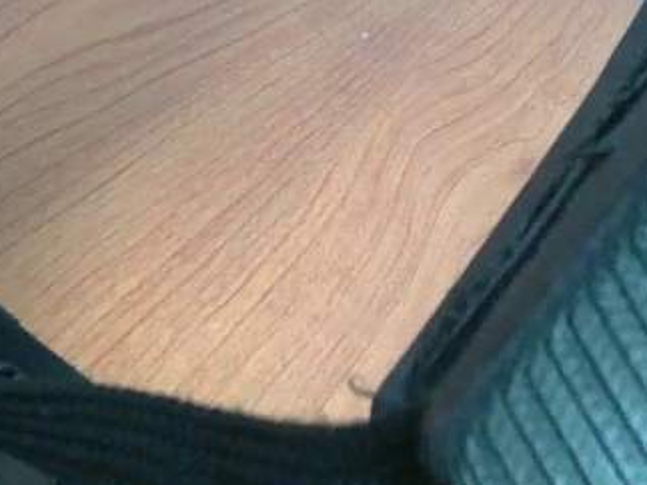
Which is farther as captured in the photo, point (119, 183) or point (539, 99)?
point (539, 99)

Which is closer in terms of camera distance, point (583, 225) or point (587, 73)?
point (583, 225)

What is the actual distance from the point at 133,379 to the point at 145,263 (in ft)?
0.114

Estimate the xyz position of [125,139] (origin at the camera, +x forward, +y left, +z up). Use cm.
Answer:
(24.0, 6.2, 3.2)

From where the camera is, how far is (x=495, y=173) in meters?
0.339

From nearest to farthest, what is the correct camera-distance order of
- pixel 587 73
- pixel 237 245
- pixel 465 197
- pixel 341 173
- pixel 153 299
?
pixel 153 299, pixel 237 245, pixel 341 173, pixel 465 197, pixel 587 73

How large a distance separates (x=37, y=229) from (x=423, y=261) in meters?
0.138

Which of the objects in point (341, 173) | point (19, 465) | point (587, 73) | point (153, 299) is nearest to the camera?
point (19, 465)

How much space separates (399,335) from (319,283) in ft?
0.105

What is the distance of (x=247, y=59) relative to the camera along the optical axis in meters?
0.289

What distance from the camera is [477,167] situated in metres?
0.334

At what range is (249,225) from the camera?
0.252 m

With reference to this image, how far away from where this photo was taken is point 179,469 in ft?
0.178

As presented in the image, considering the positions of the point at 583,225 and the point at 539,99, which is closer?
the point at 583,225

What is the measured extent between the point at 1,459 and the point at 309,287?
0.585 ft

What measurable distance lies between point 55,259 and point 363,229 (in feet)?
0.367

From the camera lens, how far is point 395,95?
0.328 m

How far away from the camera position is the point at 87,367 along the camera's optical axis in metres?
0.200

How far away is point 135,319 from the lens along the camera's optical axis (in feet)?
0.700

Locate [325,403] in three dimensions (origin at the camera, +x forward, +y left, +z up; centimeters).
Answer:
(23.5, 0.0, -4.7)

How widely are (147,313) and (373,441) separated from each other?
0.175m

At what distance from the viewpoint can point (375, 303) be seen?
265mm

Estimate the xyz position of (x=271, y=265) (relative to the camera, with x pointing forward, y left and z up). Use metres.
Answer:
(0.249, 0.017, -0.007)
